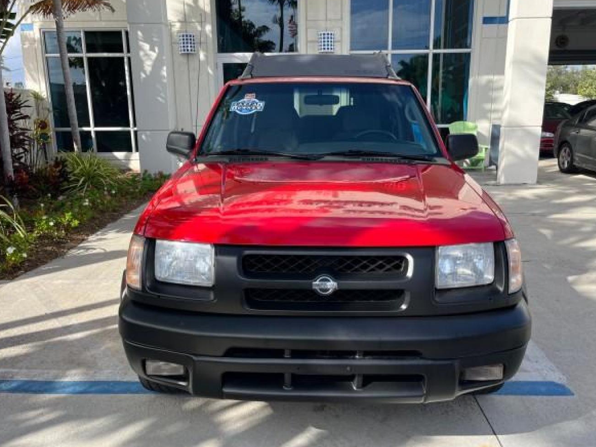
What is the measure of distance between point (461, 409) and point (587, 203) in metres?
6.85

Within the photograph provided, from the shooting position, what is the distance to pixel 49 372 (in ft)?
11.3

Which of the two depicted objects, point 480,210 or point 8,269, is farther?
point 8,269

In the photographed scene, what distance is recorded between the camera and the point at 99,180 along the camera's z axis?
8996mm

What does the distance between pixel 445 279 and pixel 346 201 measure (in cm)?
60

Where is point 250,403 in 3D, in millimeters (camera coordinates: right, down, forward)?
(-278, 1051, 3026)

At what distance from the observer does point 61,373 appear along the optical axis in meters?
3.42

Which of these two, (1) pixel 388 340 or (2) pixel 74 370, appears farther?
(2) pixel 74 370

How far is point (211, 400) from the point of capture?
3061 mm

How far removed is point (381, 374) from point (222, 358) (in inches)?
27.8

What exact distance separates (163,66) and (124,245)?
17.6ft

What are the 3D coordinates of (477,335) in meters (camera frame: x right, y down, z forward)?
(0.80, 0.50, 2.27)

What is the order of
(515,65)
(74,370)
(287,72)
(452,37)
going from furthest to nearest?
(452,37)
(515,65)
(287,72)
(74,370)

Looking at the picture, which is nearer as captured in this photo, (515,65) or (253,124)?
(253,124)

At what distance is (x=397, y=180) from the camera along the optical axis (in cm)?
290

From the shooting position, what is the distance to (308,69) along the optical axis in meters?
4.35

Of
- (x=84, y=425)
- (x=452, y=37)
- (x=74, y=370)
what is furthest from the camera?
(x=452, y=37)

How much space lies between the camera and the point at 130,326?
2433 mm

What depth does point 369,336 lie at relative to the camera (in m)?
2.24

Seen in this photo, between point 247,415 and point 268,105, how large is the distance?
2.16 m

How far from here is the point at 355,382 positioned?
229 cm

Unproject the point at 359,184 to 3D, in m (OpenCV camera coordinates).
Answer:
(0.33, -0.21, 2.79)

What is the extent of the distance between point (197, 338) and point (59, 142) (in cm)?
1225
